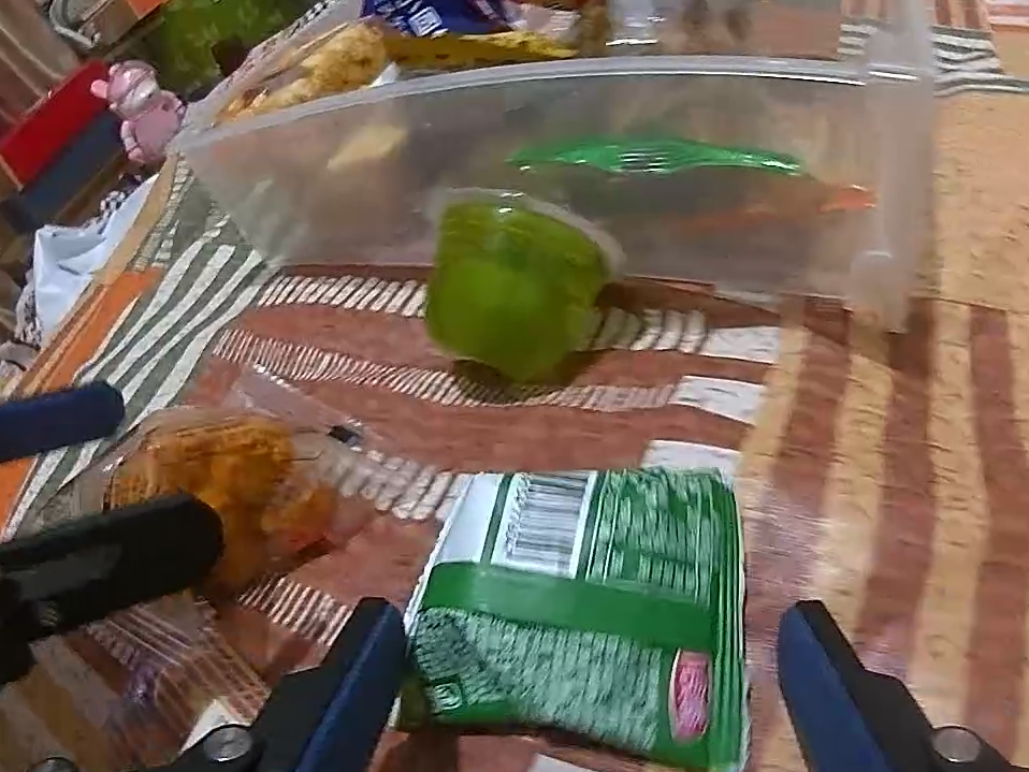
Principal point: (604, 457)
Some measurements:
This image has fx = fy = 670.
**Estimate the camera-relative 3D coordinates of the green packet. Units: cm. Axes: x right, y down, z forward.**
(0.2, 2.5, 11.3)

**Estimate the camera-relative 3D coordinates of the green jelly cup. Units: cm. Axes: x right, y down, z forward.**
(-1.8, -3.9, 16.6)

